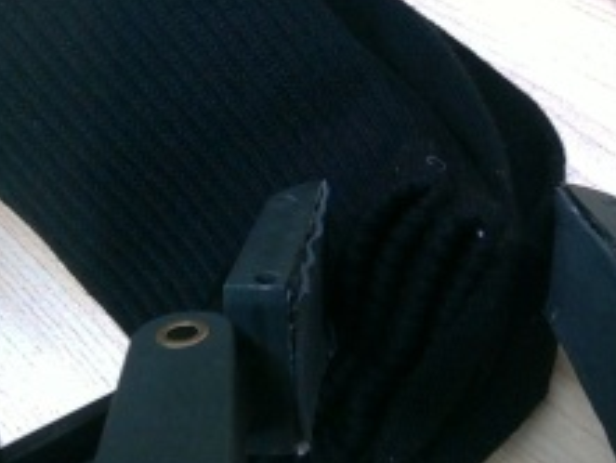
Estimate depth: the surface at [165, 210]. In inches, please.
Roughly 4.2 in.

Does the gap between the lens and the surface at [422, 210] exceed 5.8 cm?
Yes.

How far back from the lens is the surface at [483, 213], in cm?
Roughly 9.3 cm.

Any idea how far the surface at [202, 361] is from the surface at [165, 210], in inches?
Roughly 1.8 in.

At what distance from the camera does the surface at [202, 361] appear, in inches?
Roughly 2.6 in.

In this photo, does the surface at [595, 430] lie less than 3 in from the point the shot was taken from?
No.

